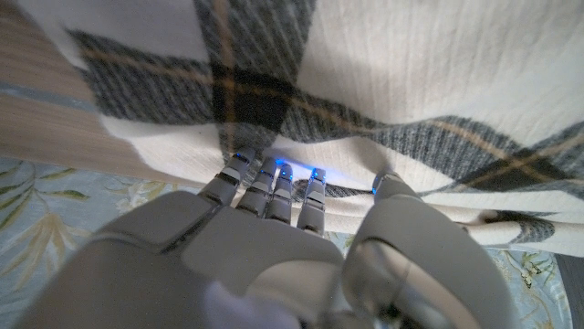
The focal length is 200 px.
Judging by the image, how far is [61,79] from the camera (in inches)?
4.97

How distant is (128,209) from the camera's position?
35.6 centimetres

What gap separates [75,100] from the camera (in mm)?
148

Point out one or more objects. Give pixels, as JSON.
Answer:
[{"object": "scarf", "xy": [411, 74]}]

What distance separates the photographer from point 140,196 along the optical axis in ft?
1.204

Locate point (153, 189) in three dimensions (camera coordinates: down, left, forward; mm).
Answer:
(31, 264, 376)

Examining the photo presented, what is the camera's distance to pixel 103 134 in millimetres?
201

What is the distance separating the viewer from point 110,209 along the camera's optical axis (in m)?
0.350

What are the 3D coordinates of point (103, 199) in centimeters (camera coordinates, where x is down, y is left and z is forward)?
(4.5, 33.2, 35.0)

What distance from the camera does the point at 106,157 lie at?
0.268 m

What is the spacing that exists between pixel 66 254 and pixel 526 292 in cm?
118.4

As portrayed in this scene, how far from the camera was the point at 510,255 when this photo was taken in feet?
2.233
